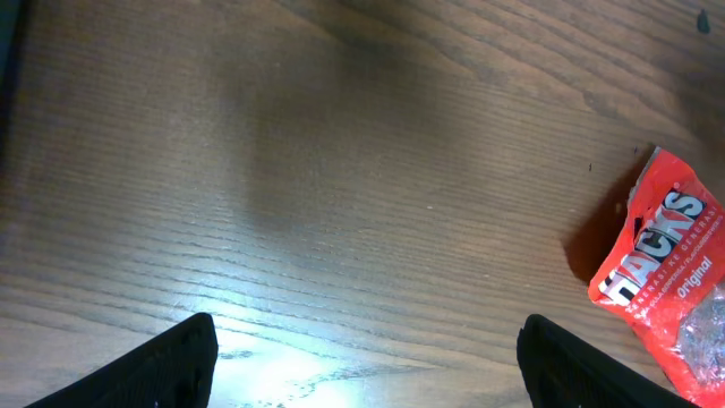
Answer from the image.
Given the gripper's current pointing direction, how far ahead of the fingertips is the red snack packet? Reply in plain English. The fingertips would come level with the red snack packet after a forward move of 0.107m.
Q: lateral offset of the red snack packet from the end effector's fingertips. Reply in plain English. The left-right offset of the red snack packet with respect to the end effector is 0.177m right.
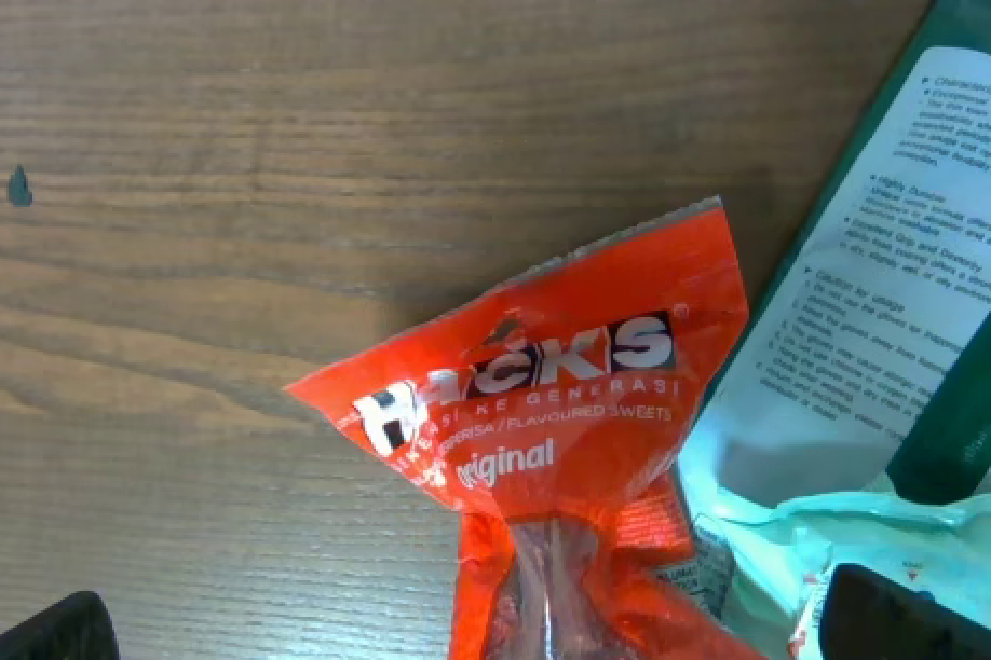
Given the gripper's current pointing direction, how far ahead of the fingertips is the red snack packet? Reply in plain English. The fingertips would come level with the red snack packet after a forward move of 0.081m.
Q: lateral offset of the red snack packet from the end effector's fingertips. Reply in plain English. The left-right offset of the red snack packet with respect to the end effector is 0.017m right.
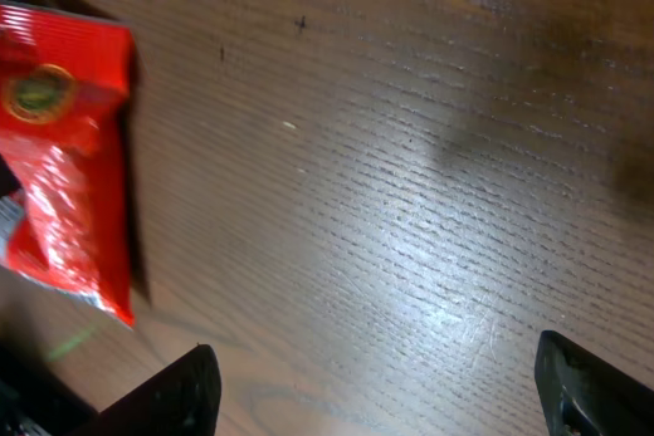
Given the gripper's current pointing direction, how far ahead of the fingertips is the red snack packet? Reply in plain English. The fingertips would come level with the red snack packet after a forward move of 0.119m.
Q: lateral offset of the red snack packet from the end effector's fingertips. Reply in plain English. The left-right offset of the red snack packet with respect to the end effector is 0.144m left.
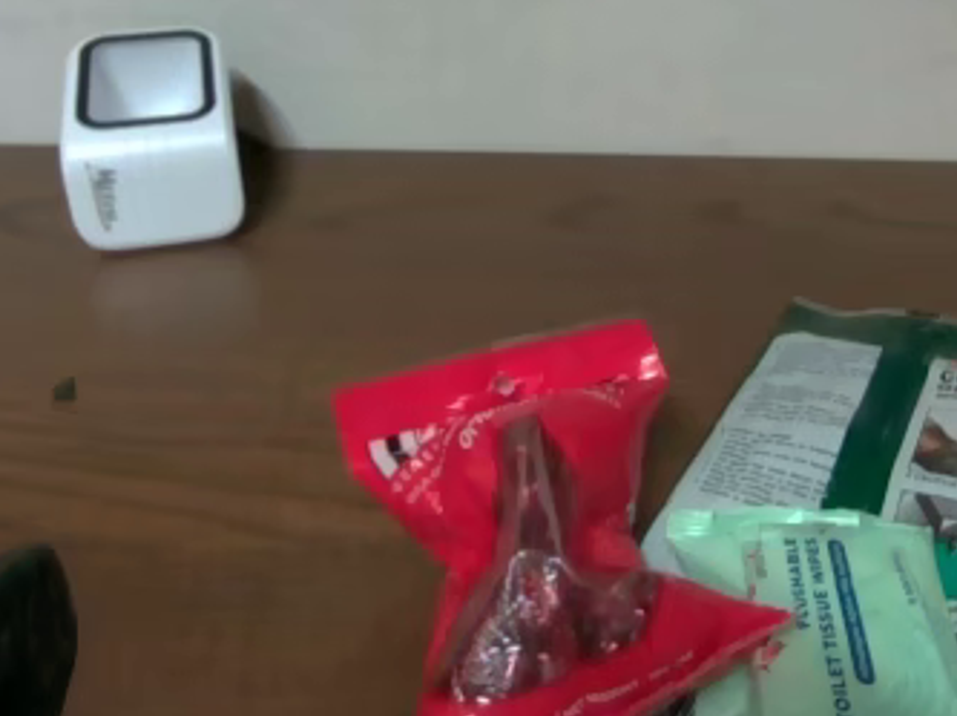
Given the gripper's current pointing direction, how far ahead of the fingertips is the white barcode scanner? Reply in plain English. The fingertips would come level with the white barcode scanner after a forward move of 0.387m.
Q: lateral offset of the white barcode scanner from the end effector's fingertips. Reply in plain English. The left-right offset of the white barcode scanner with respect to the end effector is 0.195m left.
